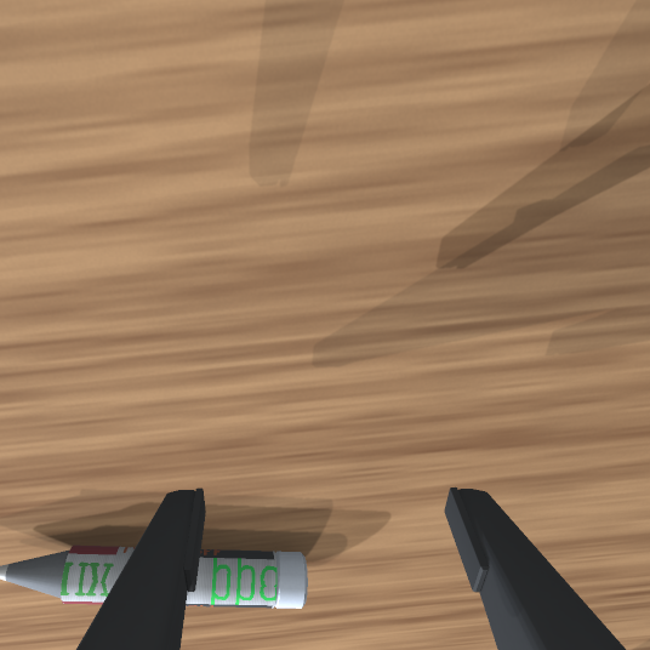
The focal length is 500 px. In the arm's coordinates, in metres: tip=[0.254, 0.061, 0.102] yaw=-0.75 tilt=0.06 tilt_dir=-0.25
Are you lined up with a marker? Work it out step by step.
Marker: at (215, 580)
Where the gripper would land: (305, 396)
Offset right in the image ≈ -0.027 m
Offset up in the image ≈ -0.055 m
Image right, in the arm's axes = (cos(yaw), sin(yaw)) = (cos(-0.75), sin(-0.75)) = (0.732, -0.682)
Image up, in the arm's axes = (-sin(yaw), cos(yaw)) = (0.682, 0.732)
Move = offset right × image right + offset up × image up = -0.027 × (0.732, -0.682) + (-0.055) × (0.682, 0.732) = (-0.057, -0.022) m
New position = tip + move = (0.254, 0.061) + (-0.057, -0.022) = (0.197, 0.039) m
Distance to move = √((-0.057)² + (-0.022)²) = 0.061 m
Lined up (within 0.02 m)? 0.061 ≥ 0.02, so no
